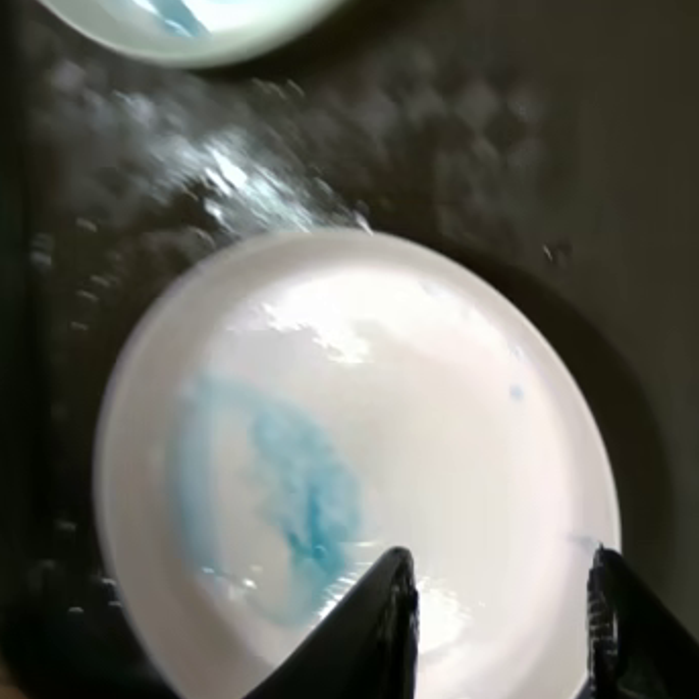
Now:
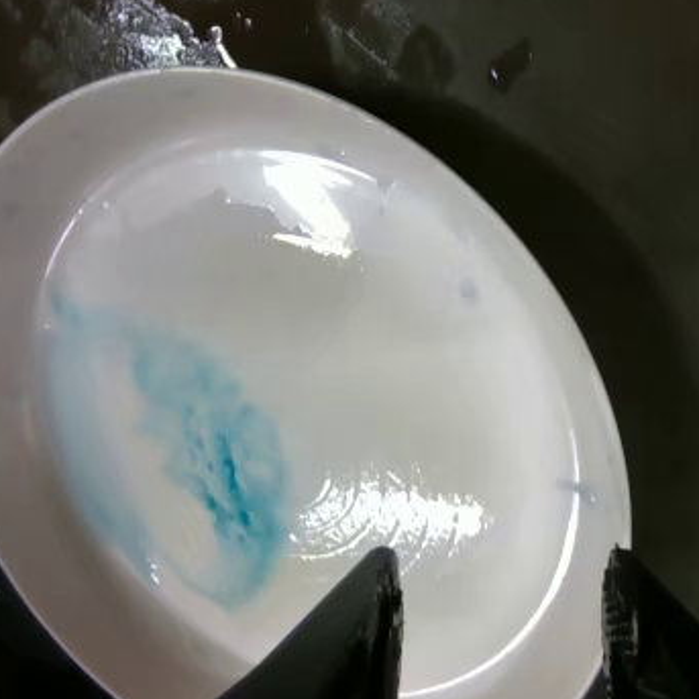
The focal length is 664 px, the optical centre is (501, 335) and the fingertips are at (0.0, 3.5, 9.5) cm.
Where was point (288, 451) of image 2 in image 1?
[363, 501]
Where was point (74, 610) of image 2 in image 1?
[164, 620]
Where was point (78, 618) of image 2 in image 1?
[166, 628]
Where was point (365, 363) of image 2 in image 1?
[432, 438]
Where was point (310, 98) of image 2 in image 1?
[429, 257]
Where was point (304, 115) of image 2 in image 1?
[420, 266]
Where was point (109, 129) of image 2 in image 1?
[277, 263]
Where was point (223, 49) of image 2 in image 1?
[362, 218]
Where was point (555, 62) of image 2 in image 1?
[590, 252]
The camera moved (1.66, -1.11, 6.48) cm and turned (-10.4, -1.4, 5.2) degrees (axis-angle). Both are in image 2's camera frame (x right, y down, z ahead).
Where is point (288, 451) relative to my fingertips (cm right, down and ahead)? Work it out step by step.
Same point in image 1: (363, 501)
Lens distortion: small
Without the rotation = (363, 501) rotated by (10.4, 1.4, -5.2) degrees = (393, 387)
Parallax in x = 393 - 288 = 105 px
Pixels from centre = 393 - 501 = -108 px
Depth = (focal length * move right - pixels from centre * move ahead) / parallax = (664 * 1.66 - (-108) * 6.48) / 105 = (1102.24 - (-699.84)) / 105 = 1802.08 / 105 = 17.2 cm
Right of the camera = (x - centre x) * depth / focal length = (288 - 501) * 17.2 / 664 = -5.5 cm
Down from the camera = (y - centre y) * depth / focal length = (451 - 335) * 17.2 / 664 = 3.0 cm
From the fingertips = (right, down, depth) - fingertips = (-5.5, 3.0, 17.2) - (0.0, 3.5, 9.5) = (-5.5, -0.5, 7.7) cm
Is that point where the fingertips would close? no
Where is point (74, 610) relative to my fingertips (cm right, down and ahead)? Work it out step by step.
Same point in image 1: (164, 620)
Lens distortion: small
Without the rotation = (164, 620) rotated by (10.4, 1.4, -5.2) degrees = (224, 510)
Parallax in x = 224 - 74 = 150 px
Pixels from centre = 224 - 501 = -277 px
Depth = (focal length * move right - pixels from centre * move ahead) / parallax = (664 * 1.66 - (-277) * 6.48) / 150 = (1102.24 - (-1794.96)) / 150 = 2897.2 / 150 = 19.3 cm
Right of the camera: about -12.6 cm
Down from the camera: about 8.1 cm
From the fingertips = (right, down, depth) - fingertips = (-12.6, 8.1, 19.3) - (0.0, 3.5, 9.5) = (-12.6, 4.6, 9.8) cm
Is that point where the fingertips would close? no
